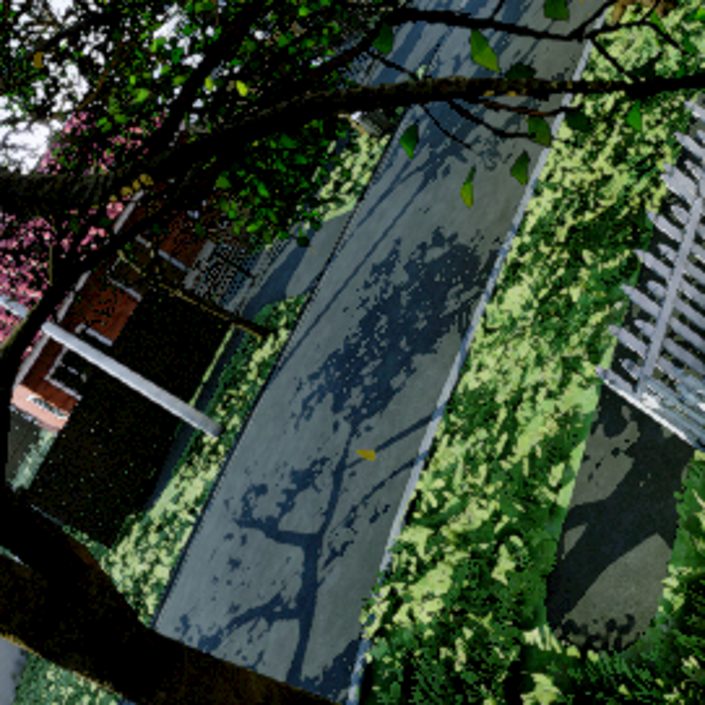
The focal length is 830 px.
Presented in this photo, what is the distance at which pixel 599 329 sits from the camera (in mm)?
9073

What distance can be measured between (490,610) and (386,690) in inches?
62.6

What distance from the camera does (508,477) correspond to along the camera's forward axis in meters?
9.20

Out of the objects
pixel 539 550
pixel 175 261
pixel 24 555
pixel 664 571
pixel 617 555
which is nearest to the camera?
pixel 24 555

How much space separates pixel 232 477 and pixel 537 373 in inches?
323

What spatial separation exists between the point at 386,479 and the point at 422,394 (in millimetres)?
1275

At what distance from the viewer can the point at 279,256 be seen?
2184 cm

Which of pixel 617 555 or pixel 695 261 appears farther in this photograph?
pixel 695 261

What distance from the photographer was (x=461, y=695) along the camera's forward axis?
321 inches

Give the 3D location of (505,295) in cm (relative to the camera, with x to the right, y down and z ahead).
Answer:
(196, -81, 1113)

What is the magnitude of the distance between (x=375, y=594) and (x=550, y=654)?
2829mm

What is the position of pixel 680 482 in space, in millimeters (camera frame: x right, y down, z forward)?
(2604, 978, 7293)

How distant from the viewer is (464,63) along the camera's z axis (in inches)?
711

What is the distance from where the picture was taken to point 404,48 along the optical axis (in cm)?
2301

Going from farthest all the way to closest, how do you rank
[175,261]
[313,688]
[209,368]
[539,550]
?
[175,261] > [209,368] > [313,688] > [539,550]

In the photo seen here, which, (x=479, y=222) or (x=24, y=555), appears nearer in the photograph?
(x=24, y=555)

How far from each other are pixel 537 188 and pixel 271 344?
26.9 feet

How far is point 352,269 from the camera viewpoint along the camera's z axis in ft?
55.4

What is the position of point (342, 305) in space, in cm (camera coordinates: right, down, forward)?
(-25, -99, 1626)

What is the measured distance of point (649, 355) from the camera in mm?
6939

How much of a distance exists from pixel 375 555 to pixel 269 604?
2.38 meters

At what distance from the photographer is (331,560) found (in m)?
11.5

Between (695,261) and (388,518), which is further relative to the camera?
(388,518)
